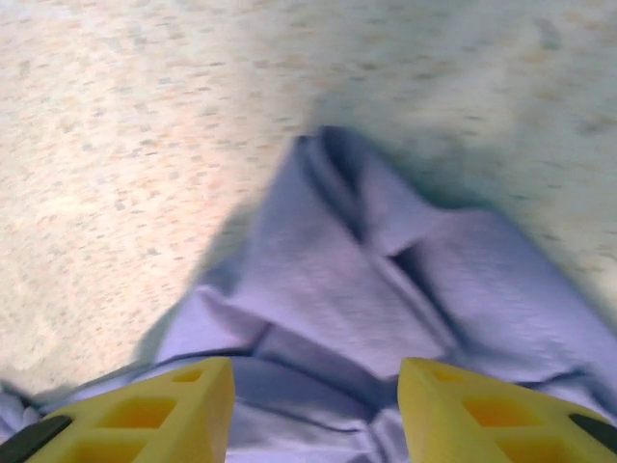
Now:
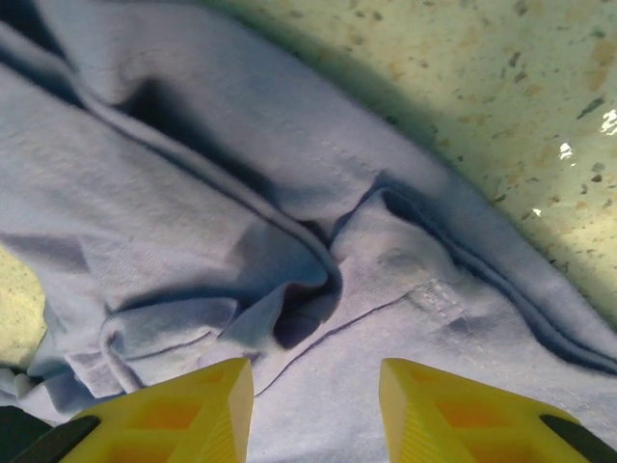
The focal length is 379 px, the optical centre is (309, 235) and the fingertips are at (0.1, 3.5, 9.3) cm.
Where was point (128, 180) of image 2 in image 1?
[365, 306]
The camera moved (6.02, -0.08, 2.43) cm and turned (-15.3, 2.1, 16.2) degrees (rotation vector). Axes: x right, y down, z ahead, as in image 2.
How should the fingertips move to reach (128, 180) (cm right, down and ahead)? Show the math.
In image 1: (365, 306)
Lens distortion: small
Corrected for the turn = (365, 306) rotated by (15.3, -2.1, -16.2) degrees = (354, 189)
Parallax in x = 354 - 128 = 226 px
Pixels from centre = 354 - 309 = 45 px
Depth = (focal length · move right - pixels from centre · move ahead) / parallax = (379 · 6.02 - 45 · 2.43) / 226 = (2281.58 - 109.35) / 226 = 2172.23 / 226 = 9.6 cm
Right of the camera = (x - centre x) · depth / focal length = (128 - 309) · 9.6 / 379 = -4.6 cm
Down from the camera = (y - centre y) · depth / focal length = (180 - 235) · 9.6 / 379 = -1.4 cm
From the fingertips = (right, down, depth) - fingertips = (-4.6, -1.4, 9.6) - (0.1, 3.5, 9.3) = (-4.7, -4.9, 0.3) cm
Between the fingers? no
